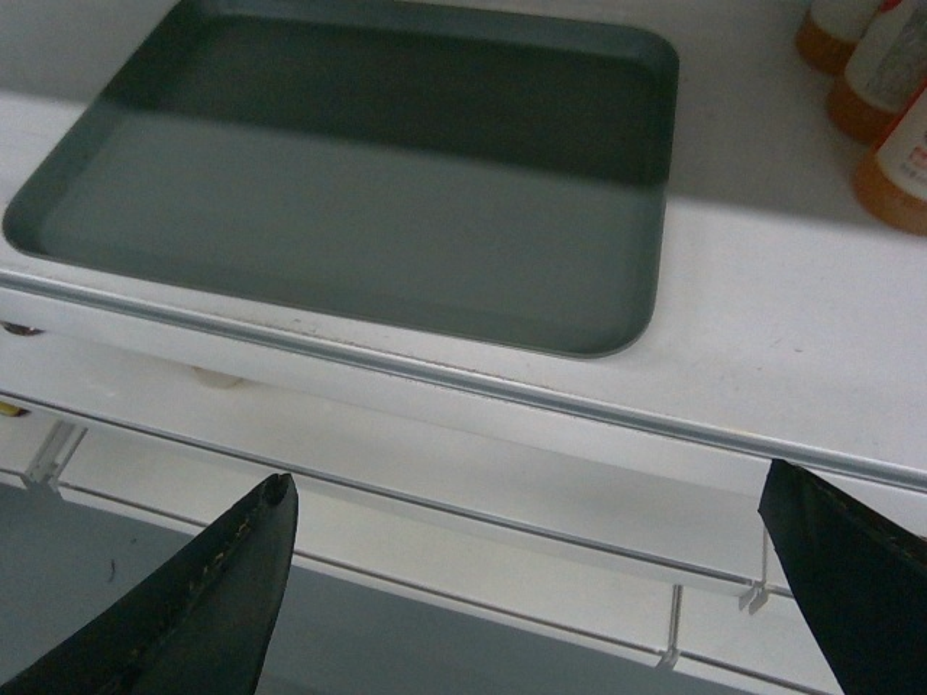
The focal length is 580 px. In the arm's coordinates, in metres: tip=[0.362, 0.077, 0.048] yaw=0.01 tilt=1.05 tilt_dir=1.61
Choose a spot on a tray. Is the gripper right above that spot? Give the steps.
Tray: at (442, 170)
Where the gripper would land: (518, 595)
Offset right in the image ~ -0.040 m
Offset up in the image ~ 0.228 m
Image right, in the arm's axes = (cos(yaw), sin(yaw)) = (cos(0.01), sin(0.01)) = (1.000, 0.010)
Image up, in the arm's axes = (-sin(yaw), cos(yaw)) = (-0.010, 1.000)
Move = offset right * image right + offset up * image up = -0.040 * (1.000, 0.010) + 0.228 * (-0.010, 1.000) = (-0.042, 0.228) m
New position = tip + move = (0.362, 0.077) + (-0.042, 0.228) = (0.320, 0.305) m
Length of the move = sqrt((-0.042)**2 + 0.228**2) = 0.232 m
Lined up (within 0.02 m)? 0.232 >= 0.02, so no
